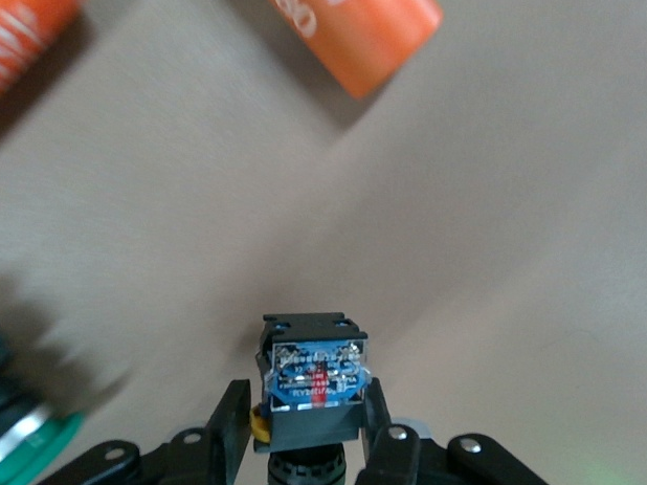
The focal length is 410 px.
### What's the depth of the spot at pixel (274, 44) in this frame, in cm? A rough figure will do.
17 centimeters

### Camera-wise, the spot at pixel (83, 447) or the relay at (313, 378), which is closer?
the relay at (313, 378)

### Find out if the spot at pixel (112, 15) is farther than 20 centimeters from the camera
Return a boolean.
false

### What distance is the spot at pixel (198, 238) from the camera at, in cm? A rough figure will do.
17 centimeters

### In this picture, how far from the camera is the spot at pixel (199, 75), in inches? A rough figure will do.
6 inches

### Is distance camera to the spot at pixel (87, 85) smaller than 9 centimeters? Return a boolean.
false

